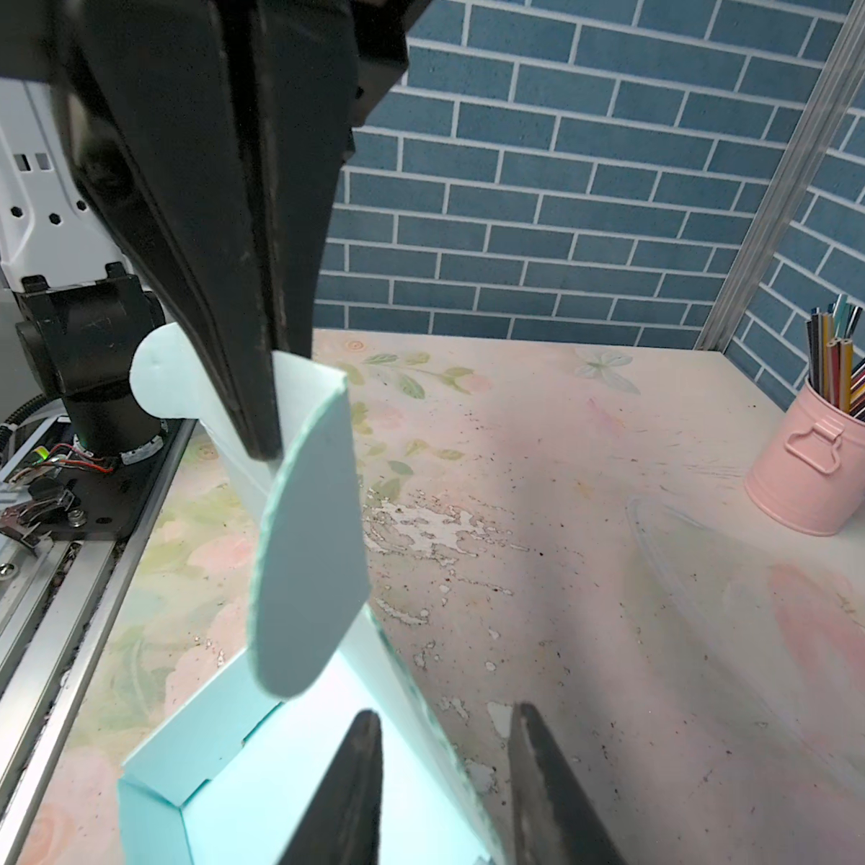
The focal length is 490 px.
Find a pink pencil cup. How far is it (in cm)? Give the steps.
Location: (827, 458)
Edges: (788, 527), (856, 419)
Span in pixels = √((856 − 788)² + (527 − 419)²) = 128 px
Actual span ≈ 11.3 cm
Distance from the camera = focal length × actual span / span in pixels = 490 × 11.3 / 128 = 43.3 cm
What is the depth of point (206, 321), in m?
0.098
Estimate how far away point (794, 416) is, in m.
0.455
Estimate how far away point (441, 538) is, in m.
0.410
